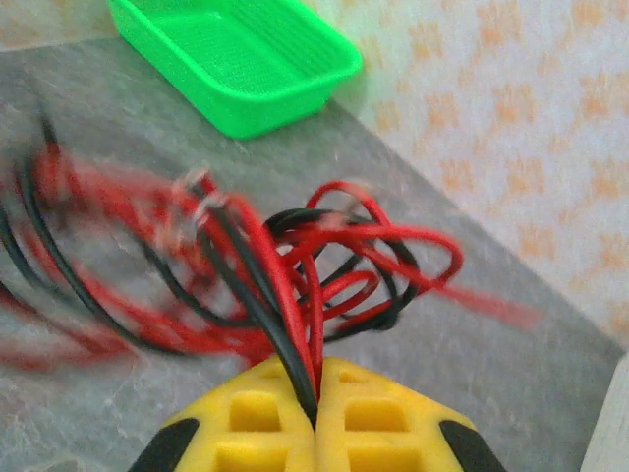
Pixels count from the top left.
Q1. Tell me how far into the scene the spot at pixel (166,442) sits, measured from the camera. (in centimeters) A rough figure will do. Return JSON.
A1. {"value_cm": 6}

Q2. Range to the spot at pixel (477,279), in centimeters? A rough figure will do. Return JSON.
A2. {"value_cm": 50}

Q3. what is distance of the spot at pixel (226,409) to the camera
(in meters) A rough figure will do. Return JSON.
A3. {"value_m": 0.07}

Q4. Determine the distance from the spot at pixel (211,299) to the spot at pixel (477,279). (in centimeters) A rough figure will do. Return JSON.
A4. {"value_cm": 33}

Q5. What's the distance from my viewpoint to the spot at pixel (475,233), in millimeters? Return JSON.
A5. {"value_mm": 552}

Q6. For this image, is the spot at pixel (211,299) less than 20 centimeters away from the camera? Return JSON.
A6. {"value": false}

